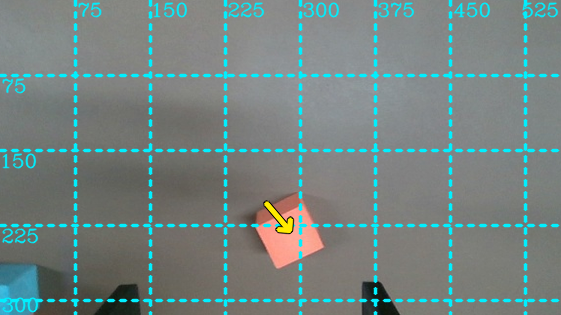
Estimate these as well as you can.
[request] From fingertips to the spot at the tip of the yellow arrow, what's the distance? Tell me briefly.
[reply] I estimate 28.8 cm.
